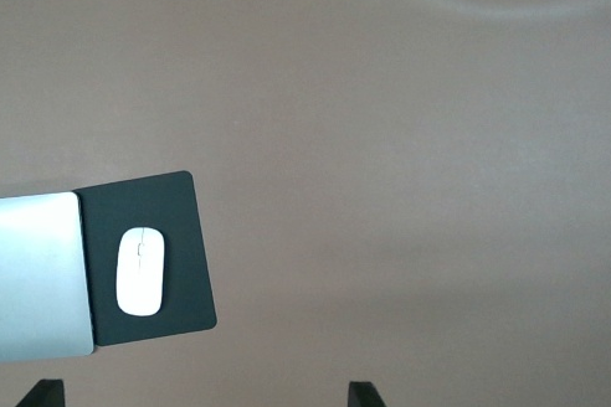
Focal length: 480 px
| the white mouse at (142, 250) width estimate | 6 centimetres |
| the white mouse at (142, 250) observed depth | 61 centimetres |
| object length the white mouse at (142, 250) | 11 centimetres |
